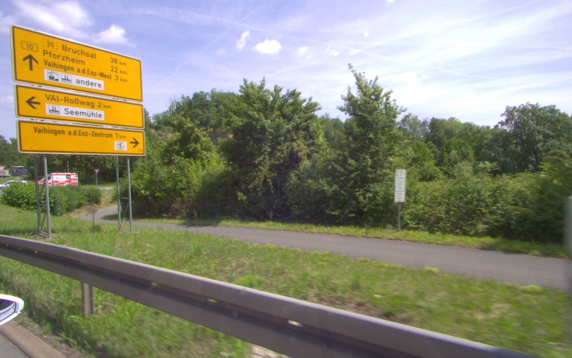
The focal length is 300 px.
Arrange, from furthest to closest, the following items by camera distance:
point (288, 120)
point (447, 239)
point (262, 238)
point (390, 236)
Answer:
point (288, 120), point (262, 238), point (390, 236), point (447, 239)

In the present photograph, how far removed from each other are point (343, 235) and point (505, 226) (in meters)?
4.28

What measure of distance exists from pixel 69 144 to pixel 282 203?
26.1ft

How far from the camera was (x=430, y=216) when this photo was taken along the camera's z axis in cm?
931

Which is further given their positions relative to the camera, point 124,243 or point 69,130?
point 69,130

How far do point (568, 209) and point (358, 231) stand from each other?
5.08 metres

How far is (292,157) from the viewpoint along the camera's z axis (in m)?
13.6

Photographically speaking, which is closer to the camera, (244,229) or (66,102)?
(66,102)

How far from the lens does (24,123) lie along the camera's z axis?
23.4 feet

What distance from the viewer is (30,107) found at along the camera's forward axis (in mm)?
7213

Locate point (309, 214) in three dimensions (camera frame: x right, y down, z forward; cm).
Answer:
(102, 145, 1281)

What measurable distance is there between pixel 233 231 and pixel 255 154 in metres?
5.63

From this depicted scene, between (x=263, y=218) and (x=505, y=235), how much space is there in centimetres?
875

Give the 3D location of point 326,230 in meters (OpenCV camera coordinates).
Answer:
(1.33, 1.62, 9.68)

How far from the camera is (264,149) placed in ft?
47.0

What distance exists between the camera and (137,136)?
9186 millimetres

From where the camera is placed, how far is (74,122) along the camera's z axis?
381 inches

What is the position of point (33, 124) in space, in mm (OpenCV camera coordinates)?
(-6100, -1269, 7261)

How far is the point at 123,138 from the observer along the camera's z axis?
887cm

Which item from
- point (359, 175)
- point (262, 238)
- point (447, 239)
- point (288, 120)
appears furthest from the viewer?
point (288, 120)

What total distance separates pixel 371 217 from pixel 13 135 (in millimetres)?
10244

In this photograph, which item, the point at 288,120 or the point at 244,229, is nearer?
the point at 244,229

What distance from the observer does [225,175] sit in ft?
53.9
